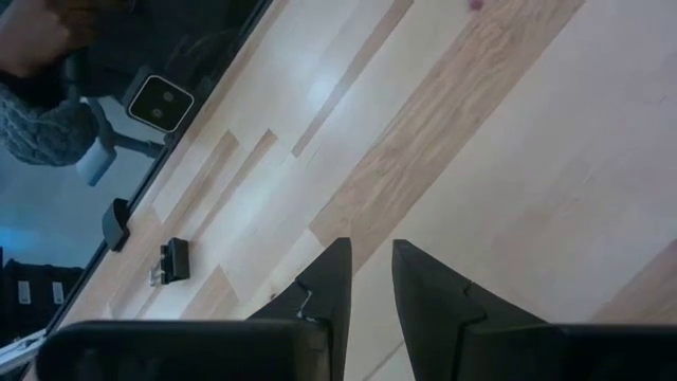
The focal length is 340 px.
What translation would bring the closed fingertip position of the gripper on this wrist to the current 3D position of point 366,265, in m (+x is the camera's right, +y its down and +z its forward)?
(0.005, 0.022, 0.084)

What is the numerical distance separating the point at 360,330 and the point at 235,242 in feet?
0.39

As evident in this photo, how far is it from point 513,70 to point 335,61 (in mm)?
120

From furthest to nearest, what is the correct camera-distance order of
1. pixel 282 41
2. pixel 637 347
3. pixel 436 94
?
pixel 282 41, pixel 436 94, pixel 637 347

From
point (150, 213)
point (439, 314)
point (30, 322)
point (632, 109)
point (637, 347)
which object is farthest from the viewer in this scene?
point (30, 322)

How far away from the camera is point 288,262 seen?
8.84 inches

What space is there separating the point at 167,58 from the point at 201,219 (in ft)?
0.48

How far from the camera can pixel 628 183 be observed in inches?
5.42

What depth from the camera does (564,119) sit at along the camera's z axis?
0.16 metres

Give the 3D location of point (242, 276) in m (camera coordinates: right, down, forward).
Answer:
(-0.069, 0.060, 0.244)

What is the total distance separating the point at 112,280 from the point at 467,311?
0.38 metres

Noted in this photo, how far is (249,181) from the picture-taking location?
265 millimetres

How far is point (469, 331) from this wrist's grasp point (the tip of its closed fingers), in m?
0.05

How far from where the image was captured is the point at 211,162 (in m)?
0.30

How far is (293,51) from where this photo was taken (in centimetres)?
27.5

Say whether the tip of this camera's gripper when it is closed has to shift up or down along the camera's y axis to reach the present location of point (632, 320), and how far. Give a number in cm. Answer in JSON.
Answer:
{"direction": "down", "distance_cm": 2.9}

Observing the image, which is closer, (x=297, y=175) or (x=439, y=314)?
(x=439, y=314)

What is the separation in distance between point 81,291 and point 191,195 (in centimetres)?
20.0

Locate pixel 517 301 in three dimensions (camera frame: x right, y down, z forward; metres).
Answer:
(0.078, 0.048, 0.149)

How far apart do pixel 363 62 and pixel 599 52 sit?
13.0 centimetres

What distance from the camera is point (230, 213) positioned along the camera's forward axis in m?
0.27

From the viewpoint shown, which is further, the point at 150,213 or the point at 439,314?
the point at 150,213

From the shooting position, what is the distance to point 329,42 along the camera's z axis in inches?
9.99

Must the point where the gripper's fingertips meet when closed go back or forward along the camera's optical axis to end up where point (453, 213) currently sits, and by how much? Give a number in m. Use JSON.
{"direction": "forward", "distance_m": 0.064}

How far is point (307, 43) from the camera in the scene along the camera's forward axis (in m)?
0.27

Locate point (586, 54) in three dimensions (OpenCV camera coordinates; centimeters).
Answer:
(11.5, -6.4, 15.8)

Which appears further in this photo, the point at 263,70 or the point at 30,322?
the point at 30,322
